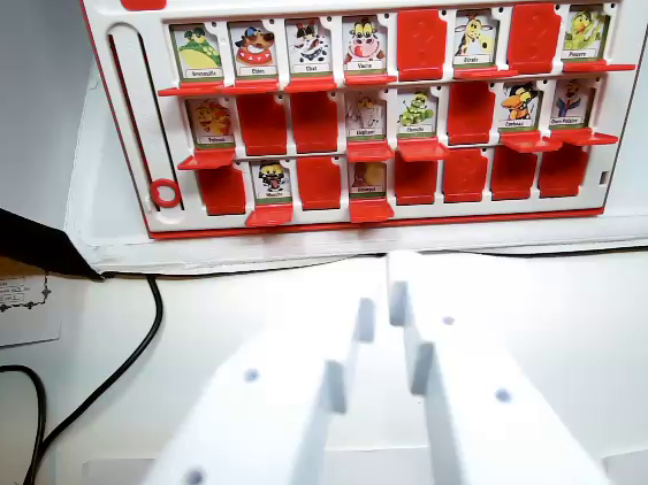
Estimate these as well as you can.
Question: is point (394,56) more distant from the lens than the printed label at (12,307)
Reply YES or NO.
Answer: NO.

Question: What's the depth of the eighth at (570,102) in this frame? [inches] A rough figure will do.
Answer: Around 9 in.

Question: What distance separates the dark-edged box at (17,249) from the camera? [inches] A rough figure will do.
Answer: Around 10 in.

Question: What's the depth of the red-and-white flap board at (126,135) in this frame? [inches] A rough figure will do.
Answer: Close to 10 in.

Question: Could you work out the distance between the printed label at (12,307) and the dark-edged box at (17,249)? [inches] A rough figure will do.
Answer: I'd say 3 in.

Question: Give the depth of point (582,59) relative to the camera. [inches] A rough figure will do.
Answer: Around 9 in.

Question: Range to point (180,369)? [inches] A rough figure will do.
Answer: Roughly 11 in from the viewpoint.

